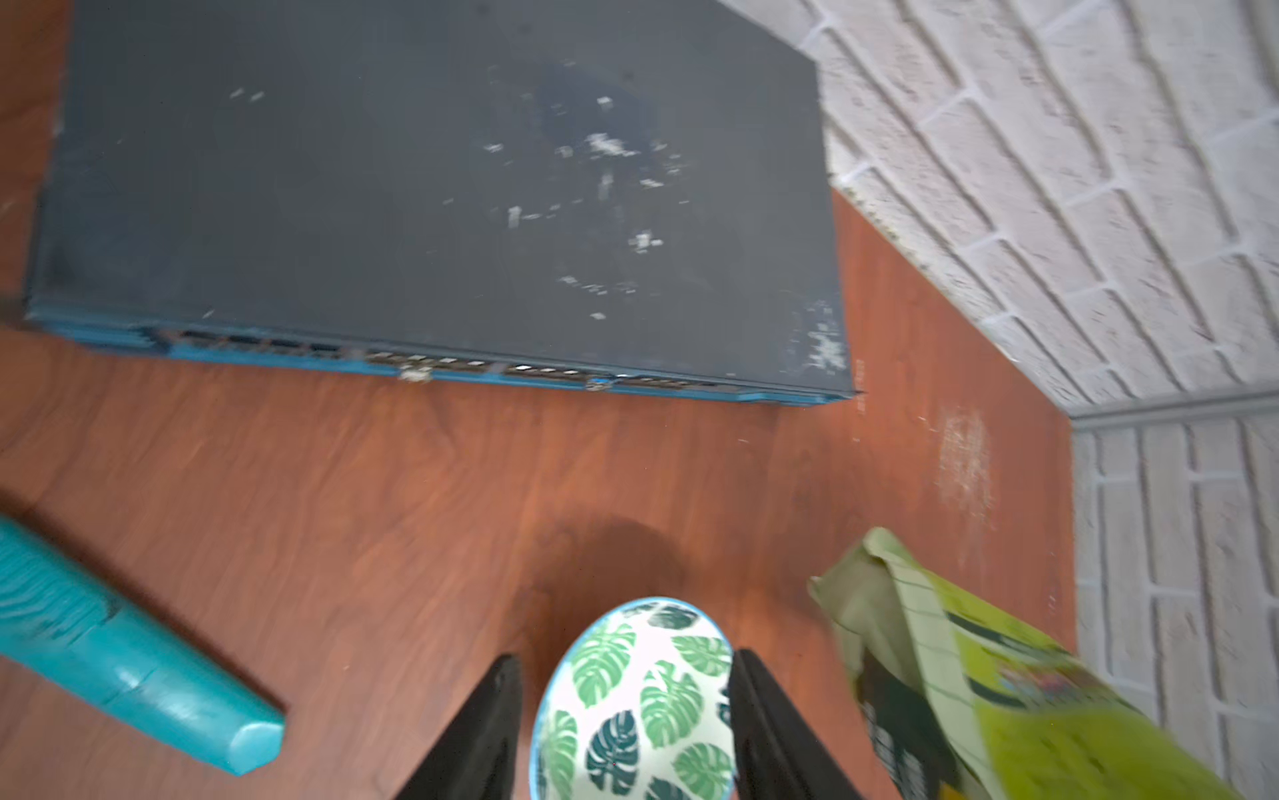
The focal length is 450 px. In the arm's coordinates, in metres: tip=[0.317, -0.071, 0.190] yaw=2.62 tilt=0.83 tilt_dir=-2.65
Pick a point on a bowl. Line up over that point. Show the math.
Bowl: at (642, 692)
Going straight down, the gripper lands at: (468, 573)
Gap right in the image ≈ 0.103 m
Gap up in the image ≈ -0.070 m
Image right, in the arm's axes = (cos(yaw), sin(yaw)) = (cos(2.62), sin(2.62)) = (-0.867, 0.498)
Image up, in the arm's axes = (-sin(yaw), cos(yaw)) = (-0.498, -0.867)
Move = gap right × image right + gap up × image up = 0.103 × (-0.867, 0.498) + (-0.070) × (-0.498, -0.867) = (-0.054, 0.112) m
Goal = tip + move = (0.317, -0.071) + (-0.054, 0.112) = (0.263, 0.041) m
Length of the move = √((-0.054)² + 0.112²) = 0.124 m
Lined up before moving (within 0.02 m)? 0.124 ≥ 0.02, so no
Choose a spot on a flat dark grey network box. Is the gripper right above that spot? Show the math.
Flat dark grey network box: at (451, 193)
Going straight down, the gripper lands at: (468, 573)
Gap right in the image ≈ -0.030 m
Gap up in the image ≈ 0.179 m
Image right, in the arm's axes = (cos(yaw), sin(yaw)) = (cos(2.62), sin(2.62)) = (-0.867, 0.498)
Image up, in the arm's axes = (-sin(yaw), cos(yaw)) = (-0.498, -0.867)
Move = gap right × image right + gap up × image up = -0.030 × (-0.867, 0.498) + 0.179 × (-0.498, -0.867) = (-0.063, -0.170) m
Goal = tip + move = (0.317, -0.071) + (-0.063, -0.170) = (0.254, -0.241) m
Length of the move = √((-0.063)² + (-0.170)²) = 0.181 m
Lined up (within 0.02 m)? 0.181 ≥ 0.02, so no
